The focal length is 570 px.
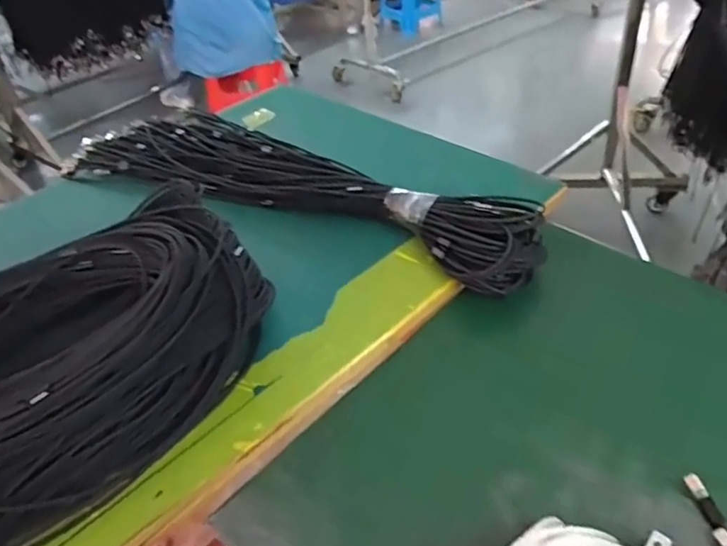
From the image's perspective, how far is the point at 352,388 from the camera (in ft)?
1.761

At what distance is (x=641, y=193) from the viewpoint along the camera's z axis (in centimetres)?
189.2

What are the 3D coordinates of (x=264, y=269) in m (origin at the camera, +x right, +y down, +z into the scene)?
(-0.106, -0.005, 0.601)

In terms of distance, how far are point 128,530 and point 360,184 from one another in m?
0.439

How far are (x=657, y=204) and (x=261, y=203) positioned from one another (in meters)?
1.569

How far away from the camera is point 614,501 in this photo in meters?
0.448

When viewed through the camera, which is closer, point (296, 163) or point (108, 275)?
point (108, 275)

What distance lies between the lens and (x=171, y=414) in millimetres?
491

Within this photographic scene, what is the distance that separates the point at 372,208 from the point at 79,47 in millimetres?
2033

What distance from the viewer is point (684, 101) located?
5.230 feet

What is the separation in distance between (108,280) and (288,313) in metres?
0.182

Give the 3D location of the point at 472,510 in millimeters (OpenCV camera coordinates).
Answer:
(89, 196, 488)

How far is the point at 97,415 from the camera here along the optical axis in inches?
17.52

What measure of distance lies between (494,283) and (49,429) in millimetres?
423

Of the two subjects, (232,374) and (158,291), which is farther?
(232,374)

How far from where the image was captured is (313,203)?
2.330 ft

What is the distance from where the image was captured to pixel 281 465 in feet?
1.606

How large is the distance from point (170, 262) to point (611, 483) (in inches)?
16.01

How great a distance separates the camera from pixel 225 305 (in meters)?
0.521

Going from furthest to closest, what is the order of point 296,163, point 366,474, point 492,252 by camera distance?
point 296,163
point 492,252
point 366,474

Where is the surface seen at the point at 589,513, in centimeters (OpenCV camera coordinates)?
(16.9, 18.0, 44.7)

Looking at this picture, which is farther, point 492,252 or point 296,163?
point 296,163

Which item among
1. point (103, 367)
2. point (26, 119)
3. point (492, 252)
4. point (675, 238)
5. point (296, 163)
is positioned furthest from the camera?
point (26, 119)
